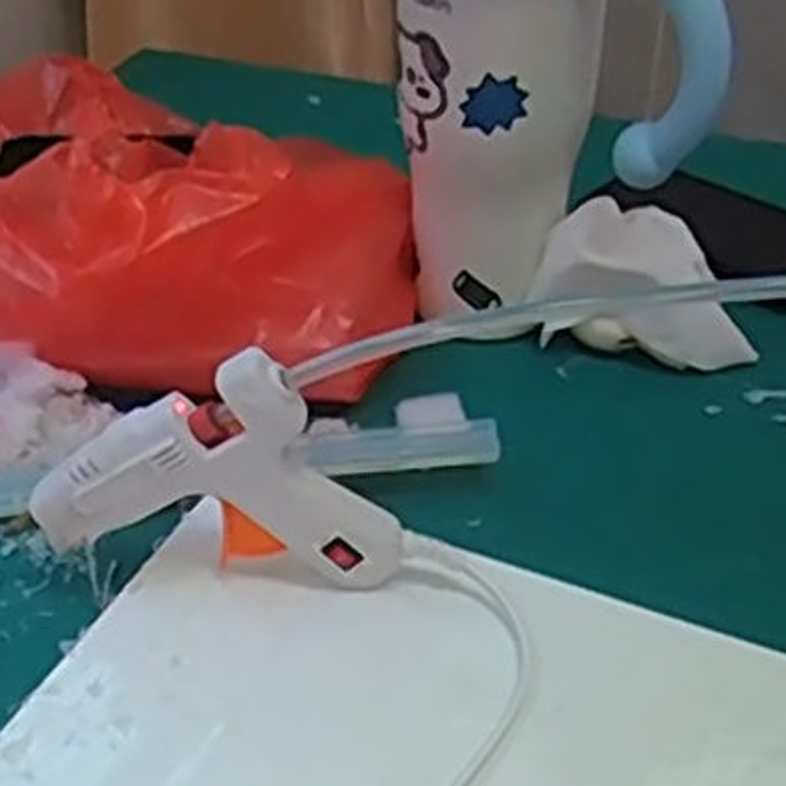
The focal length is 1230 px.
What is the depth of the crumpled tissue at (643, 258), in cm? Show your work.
Endpoints: (528, 297), (748, 340)
Physical size ≈ 11.1 cm
Size in pixels = √((748 - 528)² + (340 - 297)²) = 224 px
Depth = focal length · physical size / size in pixels = 1230 · 11.1 / 224 = 61.0 cm
